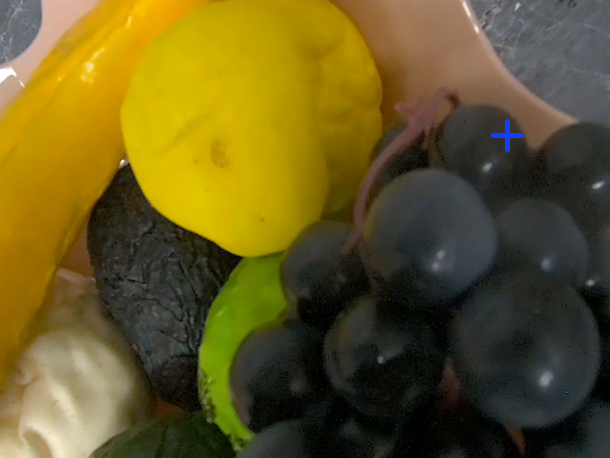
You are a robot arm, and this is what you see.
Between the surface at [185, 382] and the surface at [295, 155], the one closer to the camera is the surface at [295, 155].
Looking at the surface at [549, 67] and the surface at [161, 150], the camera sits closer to the surface at [161, 150].
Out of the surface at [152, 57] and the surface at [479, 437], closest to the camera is the surface at [479, 437].
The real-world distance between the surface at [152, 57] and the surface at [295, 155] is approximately 40 mm.
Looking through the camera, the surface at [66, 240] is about 157 mm away.
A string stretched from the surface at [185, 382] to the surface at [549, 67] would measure 161 mm.
